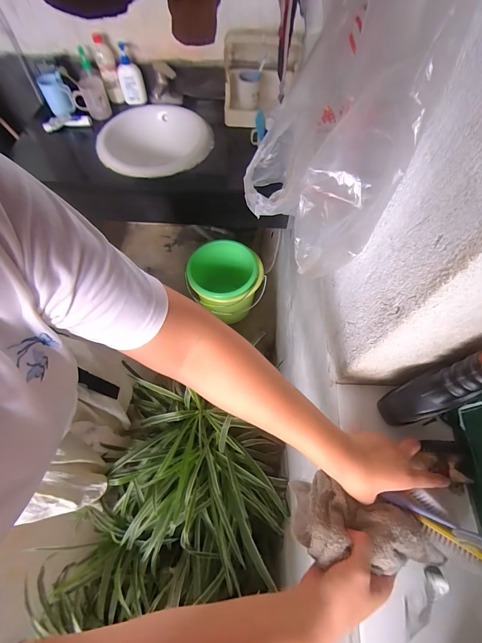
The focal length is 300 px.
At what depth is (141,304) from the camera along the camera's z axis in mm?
259

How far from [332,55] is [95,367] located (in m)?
0.704

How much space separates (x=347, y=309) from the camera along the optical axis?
45.2 centimetres

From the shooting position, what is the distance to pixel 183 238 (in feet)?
5.750

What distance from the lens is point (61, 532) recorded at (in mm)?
1032

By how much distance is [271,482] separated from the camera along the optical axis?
0.843m

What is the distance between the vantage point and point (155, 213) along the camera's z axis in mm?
1135

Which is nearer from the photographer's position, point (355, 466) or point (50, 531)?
point (355, 466)

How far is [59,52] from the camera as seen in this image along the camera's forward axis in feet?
3.622

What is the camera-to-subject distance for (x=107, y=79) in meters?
1.117

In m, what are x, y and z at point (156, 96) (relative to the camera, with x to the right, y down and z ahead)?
(-0.303, -0.810, 1.063)

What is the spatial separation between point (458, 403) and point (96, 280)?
16.09 inches

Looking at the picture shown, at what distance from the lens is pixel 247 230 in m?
1.655

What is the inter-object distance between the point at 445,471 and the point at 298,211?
0.391 metres

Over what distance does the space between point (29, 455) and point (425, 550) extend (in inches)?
17.81

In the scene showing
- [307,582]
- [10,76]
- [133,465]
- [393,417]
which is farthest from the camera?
[10,76]

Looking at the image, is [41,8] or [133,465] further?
[41,8]

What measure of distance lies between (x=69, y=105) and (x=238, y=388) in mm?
1349

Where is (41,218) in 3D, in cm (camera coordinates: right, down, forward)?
(-13.5, -7.0, 20.0)

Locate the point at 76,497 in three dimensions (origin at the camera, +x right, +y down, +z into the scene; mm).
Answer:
(-380, 406, 682)

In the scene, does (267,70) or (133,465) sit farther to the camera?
(267,70)

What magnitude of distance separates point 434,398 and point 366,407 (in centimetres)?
13.4

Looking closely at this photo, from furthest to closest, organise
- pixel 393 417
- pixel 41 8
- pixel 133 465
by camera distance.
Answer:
pixel 41 8 > pixel 133 465 > pixel 393 417
